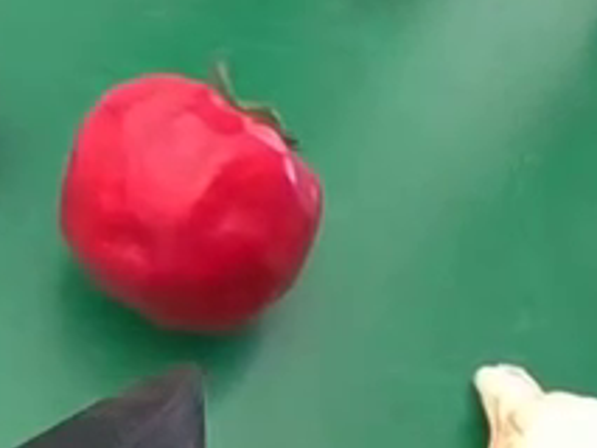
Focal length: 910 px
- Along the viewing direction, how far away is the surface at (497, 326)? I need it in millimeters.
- Its depth is about 303mm.
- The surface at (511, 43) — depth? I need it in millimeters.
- The surface at (511, 43) sits about 393mm away.
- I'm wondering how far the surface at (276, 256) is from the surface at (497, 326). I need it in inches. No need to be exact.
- They're about 4in apart.
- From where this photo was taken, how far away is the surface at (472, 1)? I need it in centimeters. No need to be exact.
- About 40cm.
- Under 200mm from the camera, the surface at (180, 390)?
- Yes
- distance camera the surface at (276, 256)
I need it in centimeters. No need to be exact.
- Its depth is about 24cm.
